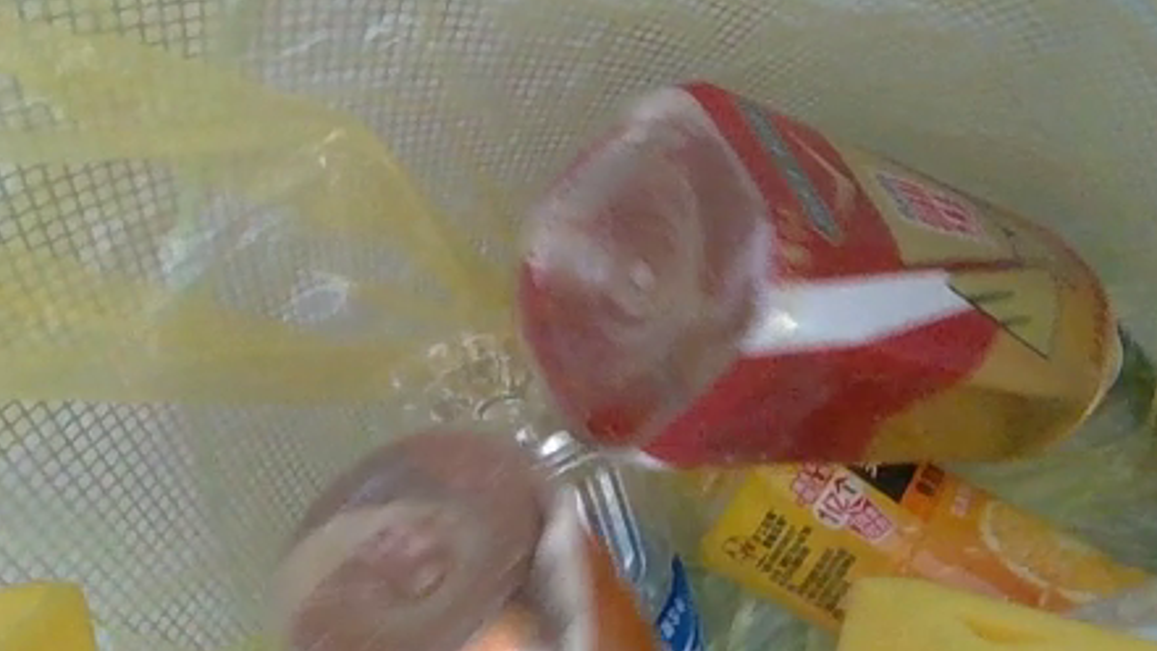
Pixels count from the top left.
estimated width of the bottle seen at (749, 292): 0.069 metres
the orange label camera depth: 0.269 metres
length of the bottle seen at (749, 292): 0.133 metres
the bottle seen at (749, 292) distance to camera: 0.185 metres
